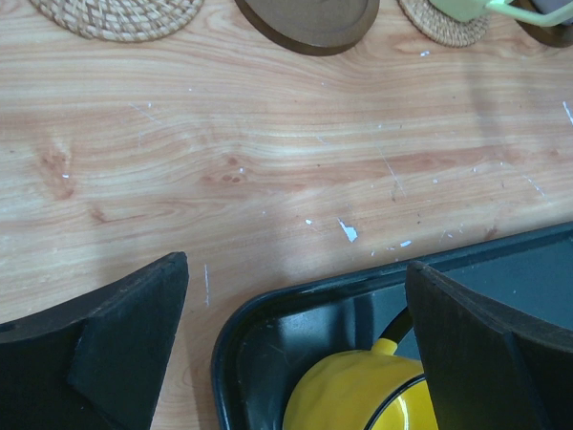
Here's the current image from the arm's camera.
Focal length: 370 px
**How far does the camera sit from the black rectangular tray at pixel (238, 359)? Round it.**
8 in.

**ok so point (498, 62) and the yellow cup at pixel (353, 407), which one is further away from the camera in this shot**
Point (498, 62).

**I need the actual distance from the yellow cup at pixel (353, 407) to the black rectangular tray at pixel (238, 359), not the on-screen one. Round it.**
3 in.

**Estimate the camera's range to point (497, 178). Round it.**
11 in.

